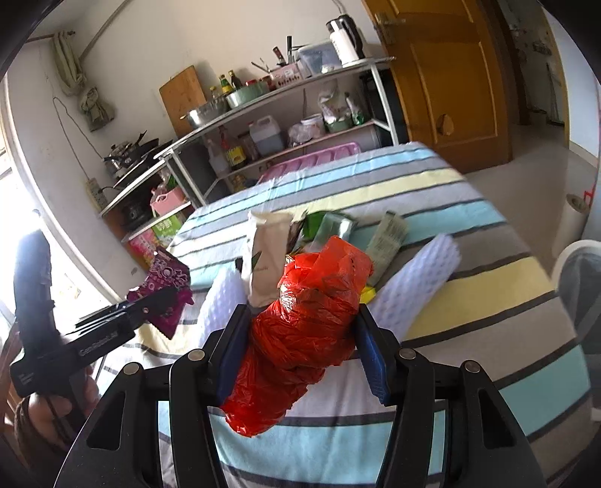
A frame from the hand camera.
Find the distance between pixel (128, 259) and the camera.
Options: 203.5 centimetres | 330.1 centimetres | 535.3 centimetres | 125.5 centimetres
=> 125.5 centimetres
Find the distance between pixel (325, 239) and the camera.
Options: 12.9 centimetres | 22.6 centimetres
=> 22.6 centimetres
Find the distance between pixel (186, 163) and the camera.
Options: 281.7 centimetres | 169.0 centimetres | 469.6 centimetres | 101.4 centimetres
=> 101.4 centimetres
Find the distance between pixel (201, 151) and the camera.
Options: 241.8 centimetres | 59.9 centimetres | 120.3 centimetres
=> 120.3 centimetres
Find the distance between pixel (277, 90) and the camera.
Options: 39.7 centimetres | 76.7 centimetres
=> 76.7 centimetres
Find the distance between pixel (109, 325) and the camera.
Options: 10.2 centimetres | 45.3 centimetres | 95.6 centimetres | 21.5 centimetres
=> 10.2 centimetres
